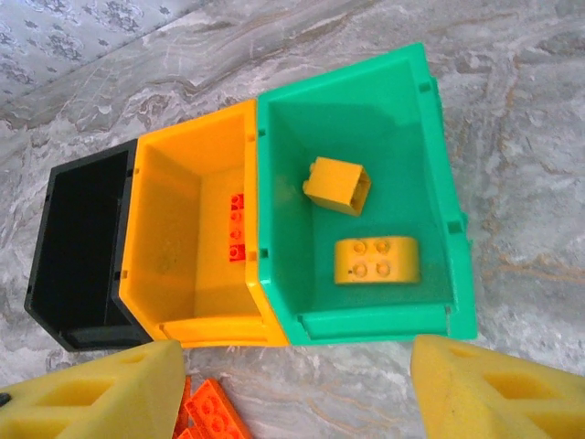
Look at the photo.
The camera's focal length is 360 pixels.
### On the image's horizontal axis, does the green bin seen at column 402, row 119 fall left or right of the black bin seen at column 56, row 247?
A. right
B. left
A

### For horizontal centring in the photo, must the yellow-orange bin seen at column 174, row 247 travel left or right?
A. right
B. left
A

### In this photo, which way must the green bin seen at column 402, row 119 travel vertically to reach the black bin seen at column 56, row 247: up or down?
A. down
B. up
A

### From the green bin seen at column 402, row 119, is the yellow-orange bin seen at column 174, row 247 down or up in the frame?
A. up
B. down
B

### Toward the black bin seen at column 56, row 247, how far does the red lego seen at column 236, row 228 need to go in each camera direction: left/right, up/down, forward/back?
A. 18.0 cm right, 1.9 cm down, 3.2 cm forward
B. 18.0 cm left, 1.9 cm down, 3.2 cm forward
B

